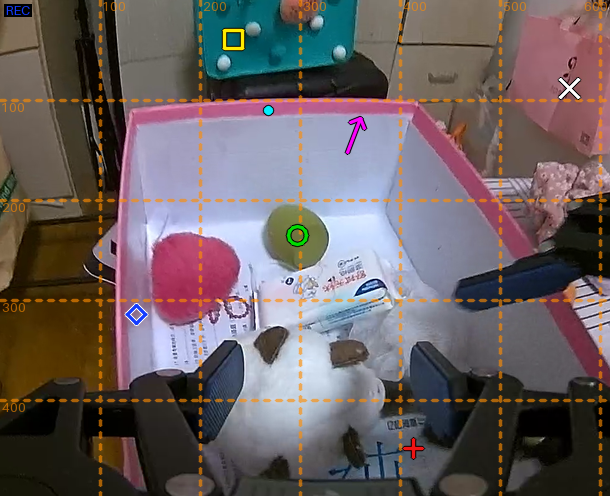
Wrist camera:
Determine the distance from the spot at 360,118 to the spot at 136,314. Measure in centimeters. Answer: 20.1 centimeters
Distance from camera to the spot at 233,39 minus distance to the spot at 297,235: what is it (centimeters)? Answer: 43.5 centimeters
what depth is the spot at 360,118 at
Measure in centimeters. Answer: 32.0 centimeters
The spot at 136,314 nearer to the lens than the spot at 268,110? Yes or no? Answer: Yes
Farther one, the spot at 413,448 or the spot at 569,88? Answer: The spot at 569,88
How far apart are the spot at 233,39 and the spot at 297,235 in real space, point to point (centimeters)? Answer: 57.7 centimeters
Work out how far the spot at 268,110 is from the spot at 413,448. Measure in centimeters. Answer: 22.7 centimeters
